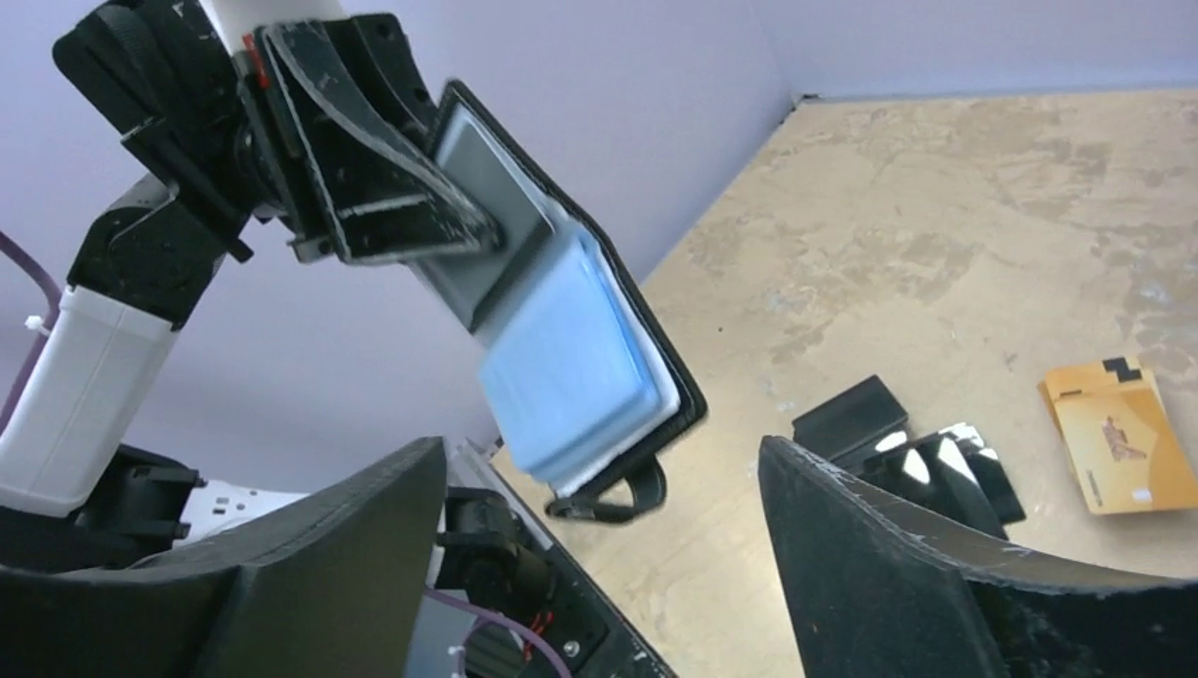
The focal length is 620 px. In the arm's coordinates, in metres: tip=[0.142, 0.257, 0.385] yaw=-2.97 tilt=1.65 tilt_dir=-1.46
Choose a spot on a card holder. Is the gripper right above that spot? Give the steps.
Card holder: at (476, 293)
Spot straight below the gripper: below the image
Error right in the image ≈ -0.067 m
Error up in the image ≈ 0.119 m
Image right, in the arm's axes = (cos(yaw), sin(yaw)) = (cos(-2.97), sin(-2.97)) = (-0.985, -0.171)
Image up, in the arm's axes = (-sin(yaw), cos(yaw)) = (0.171, -0.985)
Move = error right * image right + error up * image up = -0.067 * (-0.985, -0.171) + 0.119 * (0.171, -0.985) = (0.086, -0.106) m
Goal = tip + move = (0.142, 0.257) + (0.086, -0.106) = (0.228, 0.151) m
Distance to move = sqrt(0.086^2 + (-0.106)^2) = 0.136 m
Lined up (within 0.02 m)? 0.136 >= 0.02, so no
